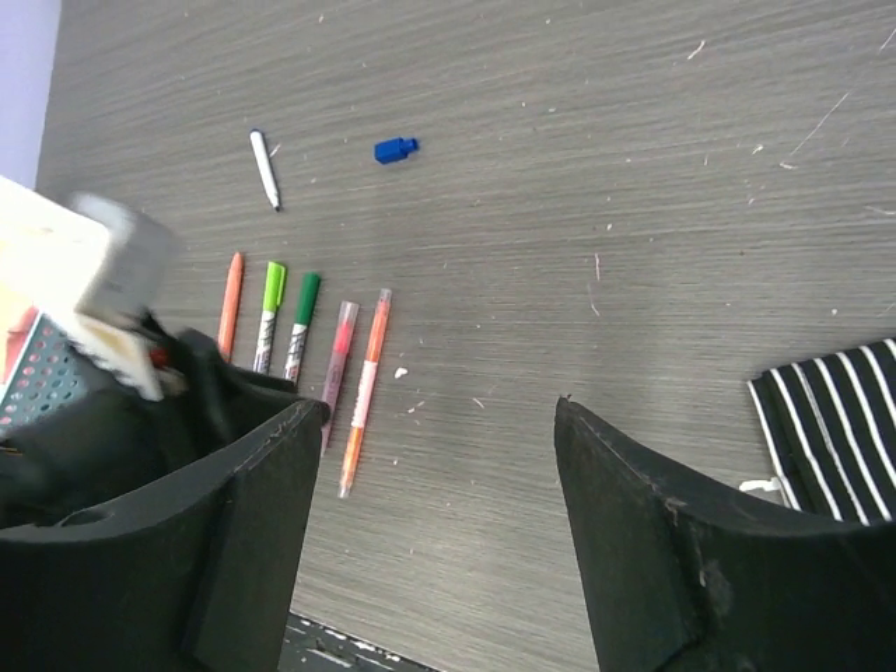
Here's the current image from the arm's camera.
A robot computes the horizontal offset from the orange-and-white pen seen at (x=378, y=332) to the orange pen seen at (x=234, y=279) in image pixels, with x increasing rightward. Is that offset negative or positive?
Negative.
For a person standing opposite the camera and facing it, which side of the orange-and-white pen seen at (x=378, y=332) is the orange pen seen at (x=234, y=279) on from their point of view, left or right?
Right.
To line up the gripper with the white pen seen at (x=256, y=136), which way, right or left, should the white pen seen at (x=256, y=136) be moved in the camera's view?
Right.
